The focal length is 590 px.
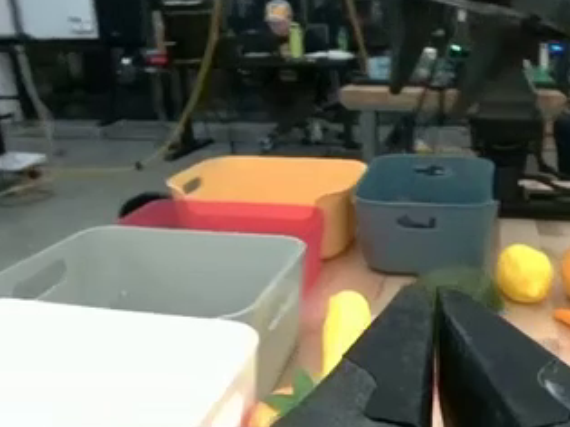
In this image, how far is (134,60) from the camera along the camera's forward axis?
4.70 metres

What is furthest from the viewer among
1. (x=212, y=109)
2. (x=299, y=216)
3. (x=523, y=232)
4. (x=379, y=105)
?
(x=212, y=109)

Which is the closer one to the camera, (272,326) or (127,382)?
(127,382)

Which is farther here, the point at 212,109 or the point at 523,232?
the point at 212,109

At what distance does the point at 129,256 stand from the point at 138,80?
14.676ft

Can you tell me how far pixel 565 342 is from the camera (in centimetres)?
43.1

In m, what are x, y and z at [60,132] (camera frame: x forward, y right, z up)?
(5.727, -2.014, 0.738)

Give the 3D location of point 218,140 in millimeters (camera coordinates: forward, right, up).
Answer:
(4780, -506, 580)

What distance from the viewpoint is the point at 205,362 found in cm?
35.0

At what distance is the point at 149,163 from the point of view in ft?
15.89

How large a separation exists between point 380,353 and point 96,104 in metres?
5.15

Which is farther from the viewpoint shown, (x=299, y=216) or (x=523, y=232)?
(x=523, y=232)

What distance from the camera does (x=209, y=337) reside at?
0.34m

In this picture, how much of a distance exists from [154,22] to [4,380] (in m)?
4.31

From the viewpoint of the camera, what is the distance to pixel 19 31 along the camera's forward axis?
4261mm

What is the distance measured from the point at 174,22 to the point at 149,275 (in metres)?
4.16

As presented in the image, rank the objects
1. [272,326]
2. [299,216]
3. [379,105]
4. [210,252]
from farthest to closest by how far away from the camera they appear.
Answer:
[379,105]
[299,216]
[210,252]
[272,326]

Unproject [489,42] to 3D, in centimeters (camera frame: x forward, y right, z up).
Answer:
(39.6, 14.4, 12.1)

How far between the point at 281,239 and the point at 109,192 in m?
3.92

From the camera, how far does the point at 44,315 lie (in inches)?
14.96

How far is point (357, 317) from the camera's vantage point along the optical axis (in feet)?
1.42

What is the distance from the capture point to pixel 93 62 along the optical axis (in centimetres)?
483.2

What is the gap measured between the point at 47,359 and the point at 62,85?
16.252 feet
